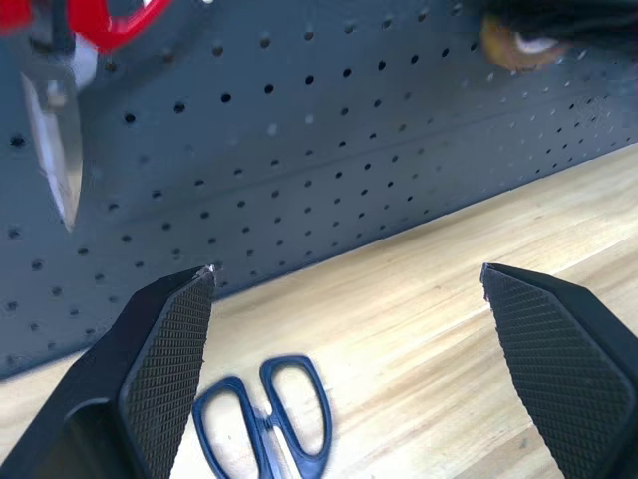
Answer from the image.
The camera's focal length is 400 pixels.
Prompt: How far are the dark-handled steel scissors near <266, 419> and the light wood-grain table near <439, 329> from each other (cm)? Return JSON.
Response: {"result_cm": 14.0}

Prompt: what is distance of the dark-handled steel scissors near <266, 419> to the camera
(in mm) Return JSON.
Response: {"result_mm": 247}

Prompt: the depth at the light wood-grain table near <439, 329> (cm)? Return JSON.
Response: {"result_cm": 29.4}

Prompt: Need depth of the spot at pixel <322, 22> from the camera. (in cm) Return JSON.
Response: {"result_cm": 19.9}

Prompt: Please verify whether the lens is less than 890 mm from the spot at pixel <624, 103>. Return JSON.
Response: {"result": true}

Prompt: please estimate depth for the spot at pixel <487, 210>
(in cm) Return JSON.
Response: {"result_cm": 38.7}

